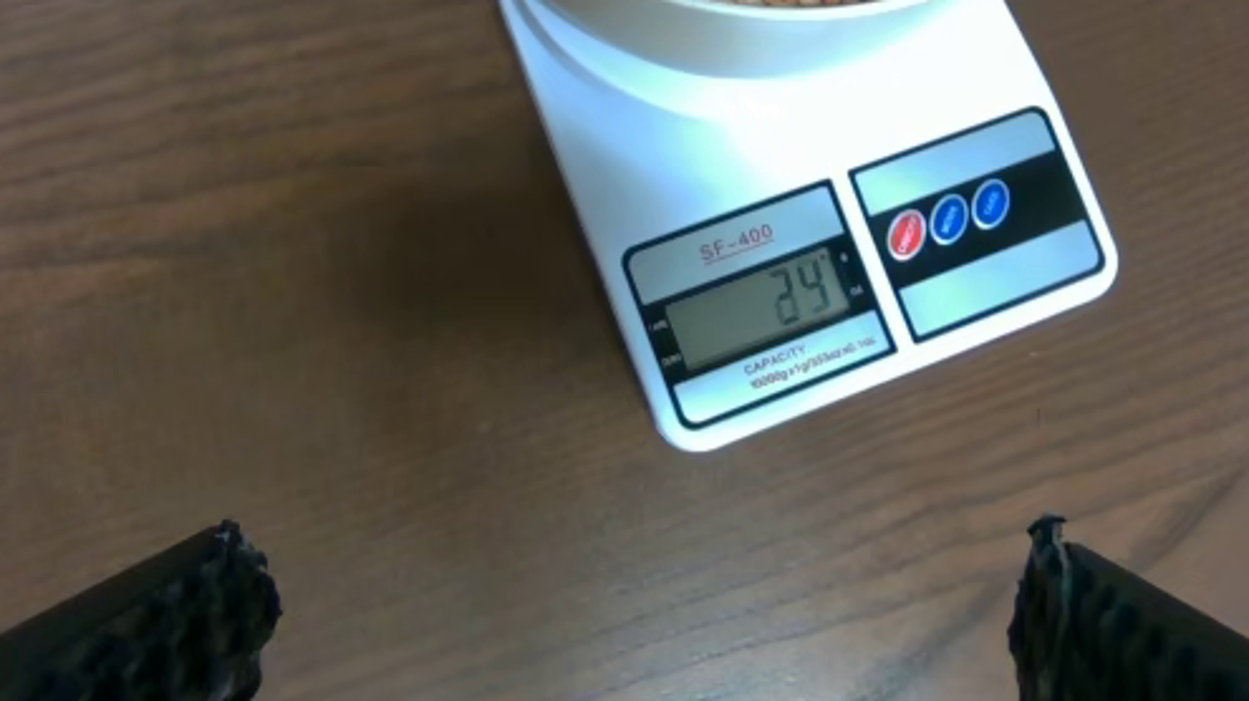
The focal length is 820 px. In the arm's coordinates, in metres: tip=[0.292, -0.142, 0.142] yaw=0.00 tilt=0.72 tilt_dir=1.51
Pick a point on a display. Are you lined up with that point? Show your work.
Display: at (775, 301)
Where the gripper would land if it went straight down: (618, 547)
Gap right in the image ≈ 0.044 m
Gap up in the image ≈ 0.069 m
Image right, in the arm's axes = (cos(yaw), sin(yaw)) = (cos(0.00), sin(0.00)) = (1.000, 0.000)
Image up, in the arm's axes = (-sin(yaw), cos(yaw)) = (0.000, 1.000)
Move = gap right × image right + gap up × image up = 0.044 × (1.000, 0.000) + 0.069 × (0.000, 1.000) = (0.044, 0.069) m
New position = tip + move = (0.292, -0.142) + (0.044, 0.069) = (0.336, -0.073) m
Distance to move = √(0.044² + 0.069²) = 0.082 m
Lined up (within 0.02 m)? 0.082 ≥ 0.02, so no
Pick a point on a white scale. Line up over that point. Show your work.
White scale: at (841, 218)
Where the gripper would land if it went straight down: (618, 547)
Gap right in the image ≈ 0.064 m
Gap up in the image ≈ 0.095 m
Image right, in the arm's axes = (cos(yaw), sin(yaw)) = (cos(0.00), sin(0.00)) = (1.000, 0.000)
Image up, in the arm's axes = (-sin(yaw), cos(yaw)) = (0.000, 1.000)
Move = gap right × image right + gap up × image up = 0.064 × (1.000, 0.000) + 0.095 × (0.000, 1.000) = (0.064, 0.095) m
New position = tip + move = (0.292, -0.142) + (0.064, 0.095) = (0.356, -0.047) m
Distance to move = √(0.064² + 0.095²) = 0.115 m
Already lined up (within 0.02 m)? 0.115 ≥ 0.02, so no
